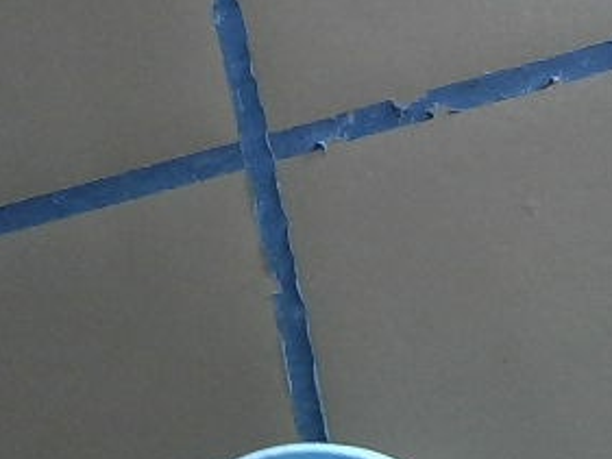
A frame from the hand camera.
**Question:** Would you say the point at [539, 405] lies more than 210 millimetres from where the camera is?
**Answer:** Yep

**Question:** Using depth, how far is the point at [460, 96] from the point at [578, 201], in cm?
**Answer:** 5.1 centimetres

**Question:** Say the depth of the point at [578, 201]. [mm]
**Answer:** 305 millimetres

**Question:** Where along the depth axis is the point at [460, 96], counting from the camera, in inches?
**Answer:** 12.6 inches

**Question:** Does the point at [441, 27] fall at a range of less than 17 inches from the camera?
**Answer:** Yep

